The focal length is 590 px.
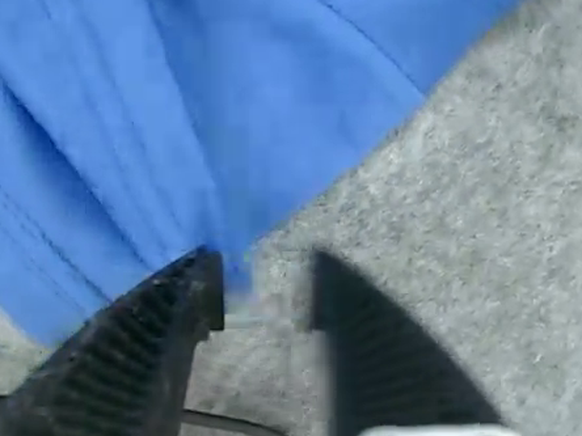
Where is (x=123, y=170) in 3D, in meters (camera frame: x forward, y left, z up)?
(0.137, 0.039, 0.011)

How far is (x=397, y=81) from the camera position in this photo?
14.8cm

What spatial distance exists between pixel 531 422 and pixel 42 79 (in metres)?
0.186

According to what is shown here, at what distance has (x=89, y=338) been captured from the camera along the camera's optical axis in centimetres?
9.9

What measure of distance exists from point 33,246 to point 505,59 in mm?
129

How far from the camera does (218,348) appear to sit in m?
0.169

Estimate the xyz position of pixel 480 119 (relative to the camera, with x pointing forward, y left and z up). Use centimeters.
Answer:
(16.4, -5.2, 2.7)

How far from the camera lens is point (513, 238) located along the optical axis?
0.594 ft

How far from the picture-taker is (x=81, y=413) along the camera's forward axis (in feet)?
0.281

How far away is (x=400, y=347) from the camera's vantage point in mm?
100

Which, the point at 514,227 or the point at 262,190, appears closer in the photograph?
the point at 262,190

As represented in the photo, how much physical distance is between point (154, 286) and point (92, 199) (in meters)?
0.036

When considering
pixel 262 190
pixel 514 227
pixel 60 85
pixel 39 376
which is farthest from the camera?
pixel 514 227

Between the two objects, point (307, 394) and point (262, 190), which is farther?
point (307, 394)

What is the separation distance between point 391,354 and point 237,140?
2.73 inches

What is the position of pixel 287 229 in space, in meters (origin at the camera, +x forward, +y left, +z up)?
(0.160, 0.001, -0.003)

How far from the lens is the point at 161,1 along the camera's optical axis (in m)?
0.131

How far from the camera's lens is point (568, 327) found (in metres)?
0.198

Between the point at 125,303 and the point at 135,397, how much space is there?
23mm

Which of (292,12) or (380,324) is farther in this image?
(292,12)

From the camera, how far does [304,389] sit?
0.181 m

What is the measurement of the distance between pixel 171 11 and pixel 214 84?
0.019m

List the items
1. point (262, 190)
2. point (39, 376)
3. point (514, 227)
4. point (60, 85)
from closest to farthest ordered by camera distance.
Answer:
point (39, 376) → point (60, 85) → point (262, 190) → point (514, 227)
